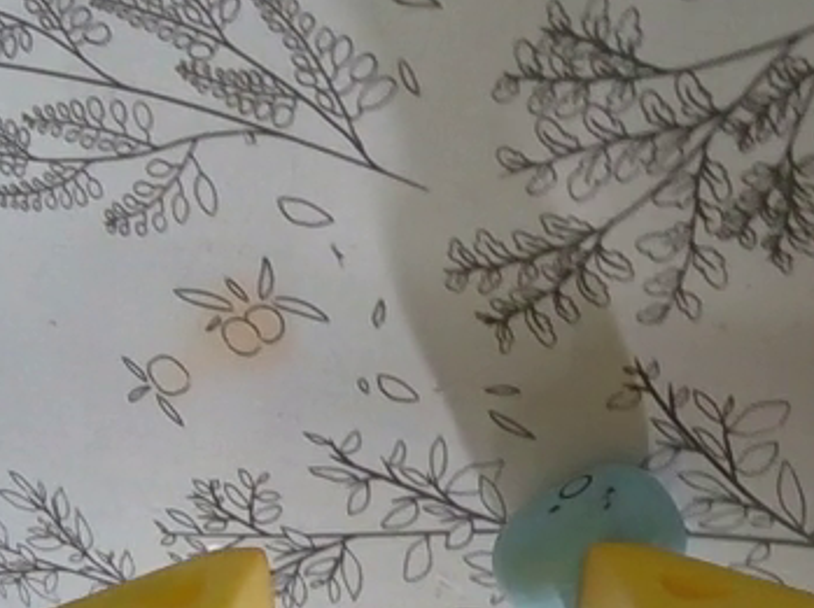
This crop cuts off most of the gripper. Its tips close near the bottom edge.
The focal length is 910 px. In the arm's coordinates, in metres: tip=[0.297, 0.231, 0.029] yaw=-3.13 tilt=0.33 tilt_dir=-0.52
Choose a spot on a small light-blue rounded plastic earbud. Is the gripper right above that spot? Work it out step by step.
Small light-blue rounded plastic earbud: at (614, 502)
Going straight down, the gripper lands at: (474, 498)
Gap right in the picture ≈ 0.016 m
Gap up in the picture ≈ 0.004 m
Picture right, in the arm's axes = (cos(yaw), sin(yaw)) = (cos(-3.13), sin(-3.13)) = (-1.000, -0.012)
Picture up, in the arm's axes = (-sin(yaw), cos(yaw)) = (0.012, -1.000)
Move = gap right × picture right + gap up × picture up = 0.016 × (-1.000, -0.012) + 0.004 × (0.012, -1.000) = (-0.016, -0.004) m
New position = tip + move = (0.297, 0.231) + (-0.016, -0.004) = (0.281, 0.227) m
Length of the move = √((-0.016)² + (-0.004)²) = 0.016 m
Lined up (within 0.02 m)? 0.016 < 0.02, so yes
